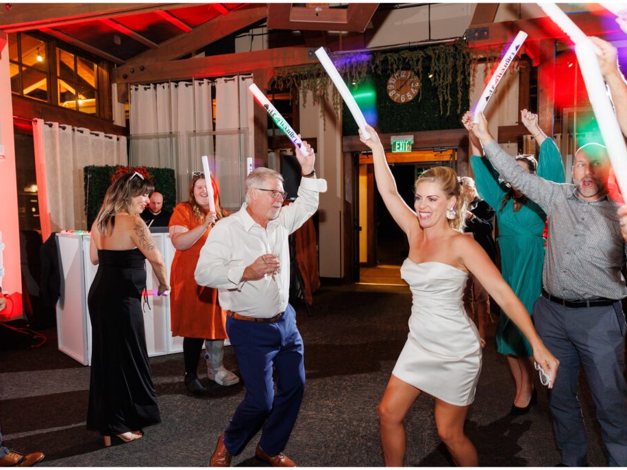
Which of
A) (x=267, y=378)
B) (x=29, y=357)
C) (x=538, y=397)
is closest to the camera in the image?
(x=267, y=378)

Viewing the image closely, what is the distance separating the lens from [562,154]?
584 centimetres

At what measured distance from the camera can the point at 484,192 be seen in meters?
3.01

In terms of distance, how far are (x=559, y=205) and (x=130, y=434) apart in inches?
102

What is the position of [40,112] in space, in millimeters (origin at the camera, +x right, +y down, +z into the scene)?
(-3808, -1713, 6295)

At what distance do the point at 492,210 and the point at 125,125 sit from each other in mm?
6651

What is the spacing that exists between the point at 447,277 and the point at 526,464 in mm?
1332

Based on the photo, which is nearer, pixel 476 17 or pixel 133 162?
pixel 476 17

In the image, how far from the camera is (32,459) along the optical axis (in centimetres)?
235

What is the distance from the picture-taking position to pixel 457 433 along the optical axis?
5.76 feet

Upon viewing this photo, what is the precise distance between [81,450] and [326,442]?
1.37 m

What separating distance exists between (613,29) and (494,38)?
1385mm

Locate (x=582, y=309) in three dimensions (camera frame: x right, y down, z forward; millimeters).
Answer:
(1193, 330, 2062)

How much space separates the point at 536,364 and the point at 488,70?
592cm

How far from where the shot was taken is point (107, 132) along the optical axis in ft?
25.2

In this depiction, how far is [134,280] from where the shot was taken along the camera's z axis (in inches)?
104

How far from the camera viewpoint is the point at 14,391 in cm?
338

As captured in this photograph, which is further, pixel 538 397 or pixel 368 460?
pixel 538 397

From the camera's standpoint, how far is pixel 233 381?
11.5 ft

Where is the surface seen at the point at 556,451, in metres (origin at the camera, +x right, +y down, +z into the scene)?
(1.31, 1.17, 2.51)

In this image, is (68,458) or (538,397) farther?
(538,397)

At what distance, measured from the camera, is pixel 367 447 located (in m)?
2.56

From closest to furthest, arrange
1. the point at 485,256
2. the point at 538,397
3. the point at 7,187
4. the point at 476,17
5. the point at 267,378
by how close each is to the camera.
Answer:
the point at 485,256 → the point at 267,378 → the point at 538,397 → the point at 7,187 → the point at 476,17
